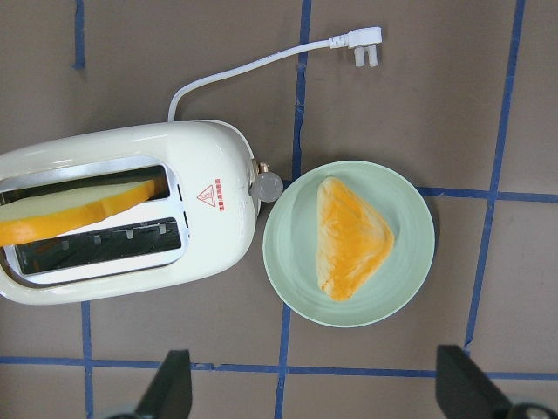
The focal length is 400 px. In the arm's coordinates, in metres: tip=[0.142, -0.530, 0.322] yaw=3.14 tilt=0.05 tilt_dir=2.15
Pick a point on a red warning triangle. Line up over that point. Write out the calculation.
Red warning triangle: at (206, 196)
Going straight down, the gripper lands at: (284, 224)
Error right in the picture: about -0.065 m
Error up in the picture: about 0.050 m
Picture right, in the arm's axes = (cos(yaw), sin(yaw)) = (cos(3.14), sin(3.14)) = (-1.000, 0.002)
Picture up, in the arm's axes = (-sin(yaw), cos(yaw)) = (-0.002, -1.000)
Move = error right * picture right + error up * picture up = -0.065 * (-1.000, 0.002) + 0.050 * (-0.002, -1.000) = (0.065, -0.050) m
Target = tip + move = (0.142, -0.530) + (0.065, -0.050) = (0.207, -0.580) m
Distance to move = sqrt(0.065^2 + (-0.050)^2) = 0.082 m
Lined up before moving (within 0.02 m)? 0.082 >= 0.02, so no
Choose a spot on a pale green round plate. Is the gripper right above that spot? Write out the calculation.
Pale green round plate: at (291, 227)
Going straight down, the gripper lands at: (284, 224)
Error right in the picture: about 0.008 m
Error up in the picture: about -0.005 m
Picture right, in the arm's axes = (cos(yaw), sin(yaw)) = (cos(3.14), sin(3.14)) = (-1.000, 0.002)
Picture up, in the arm's axes = (-sin(yaw), cos(yaw)) = (-0.002, -1.000)
Move = error right * picture right + error up * picture up = 0.008 * (-1.000, 0.002) + (-0.005) * (-0.002, -1.000) = (-0.008, 0.005) m
Target = tip + move = (0.142, -0.530) + (-0.008, 0.005) = (0.134, -0.525) m
Distance to move = sqrt((-0.008)^2 + 0.005^2) = 0.009 m
Lined up (within 0.02 m)? 0.009 < 0.02, so yes
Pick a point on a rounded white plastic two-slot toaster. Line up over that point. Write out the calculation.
Rounded white plastic two-slot toaster: at (188, 233)
Going straight down, the gripper lands at: (284, 224)
Error right in the picture: about -0.081 m
Error up in the picture: about 0.020 m (as if seen from straight overhead; perspective puts the point's pixel below the landing spot)
Picture right, in the arm's axes = (cos(yaw), sin(yaw)) = (cos(3.14), sin(3.14)) = (-1.000, 0.002)
Picture up, in the arm's axes = (-sin(yaw), cos(yaw)) = (-0.002, -1.000)
Move = error right * picture right + error up * picture up = -0.081 * (-1.000, 0.002) + 0.020 * (-0.002, -1.000) = (0.081, -0.020) m
Target = tip + move = (0.142, -0.530) + (0.081, -0.020) = (0.223, -0.550) m
Distance to move = sqrt(0.081^2 + (-0.020)^2) = 0.083 m
Lined up before moving (within 0.02 m)? 0.083 >= 0.02, so no
